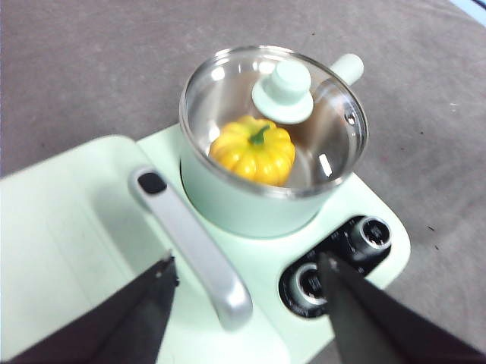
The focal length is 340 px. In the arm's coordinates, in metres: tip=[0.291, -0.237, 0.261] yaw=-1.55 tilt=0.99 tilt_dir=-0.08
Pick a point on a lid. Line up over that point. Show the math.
Lid: at (282, 91)
Going straight down, the gripper lands at: (221, 346)
Gap right in the picture ≈ 0.031 m
Gap up in the picture ≈ 0.152 m
Picture right, in the arm's axes = (cos(yaw), sin(yaw)) = (cos(-1.55), sin(-1.55)) = (0.021, -1.000)
Picture up, in the arm's axes = (-sin(yaw), cos(yaw)) = (1.000, 0.021)
Move = gap right × picture right + gap up × picture up = 0.031 × (0.021, -1.000) + 0.152 × (1.000, 0.021) = (0.153, -0.028) m
New position = tip + move = (0.291, -0.237) + (0.153, -0.028) = (0.444, -0.265) m
Distance to move = √(0.153² + (-0.028)²) = 0.156 m
Lined up to begin with (within 0.02 m)? 0.156 ≥ 0.02, so no
